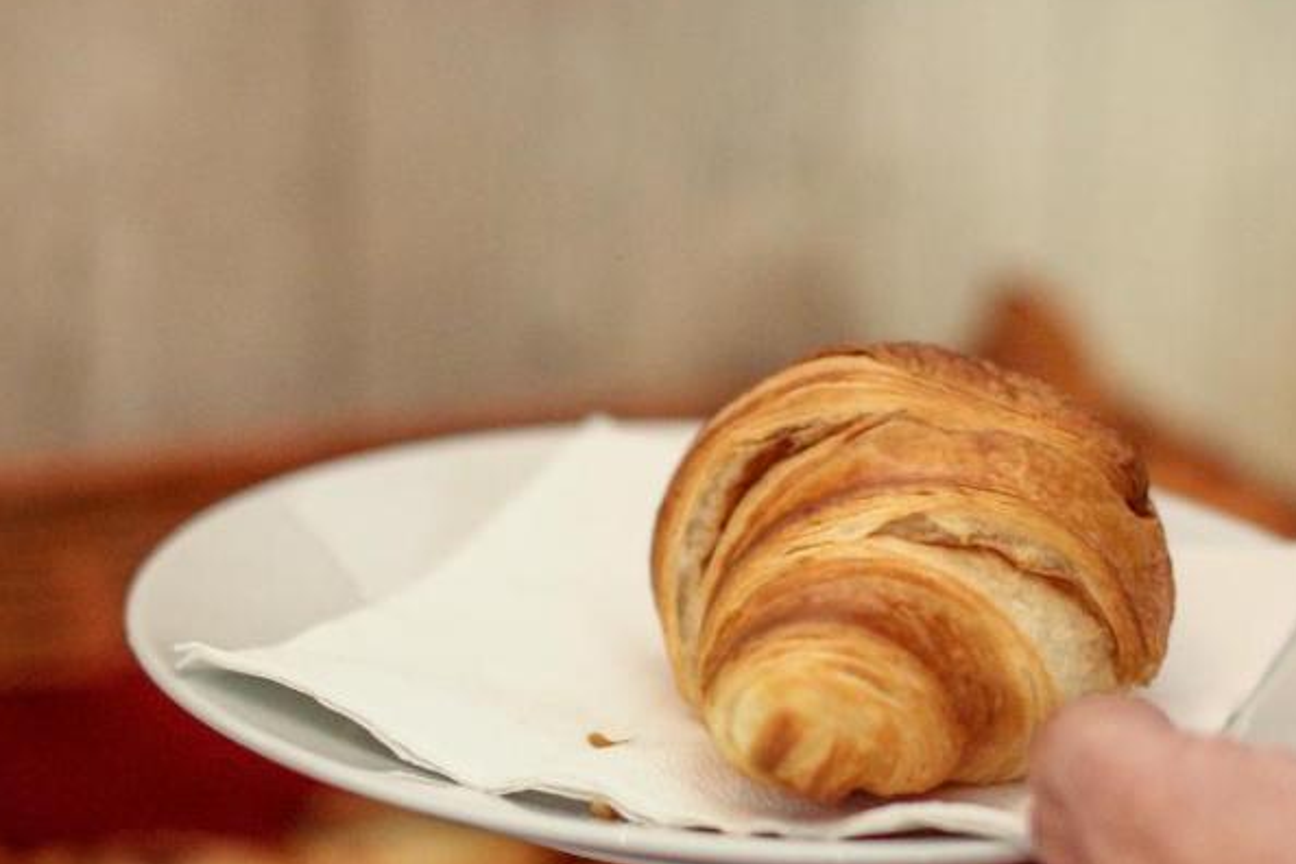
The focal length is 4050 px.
Which is the more faraway one, the spot at pixel (60, 535) or the spot at pixel (880, 444)?
Answer:
The spot at pixel (60, 535)
Which is the more faraway one, the spot at pixel (40, 762) or the croissant on plate seen at (904, 568)?
Answer:
The spot at pixel (40, 762)
Which is the more faraway one, the white paper napkin or the spot at pixel (465, 7)?
Answer:
The spot at pixel (465, 7)
Distance of the white paper napkin seen at (603, 670) relative to the croissant on plate seen at (904, 568) (cm)?
Answer:
7.0 cm
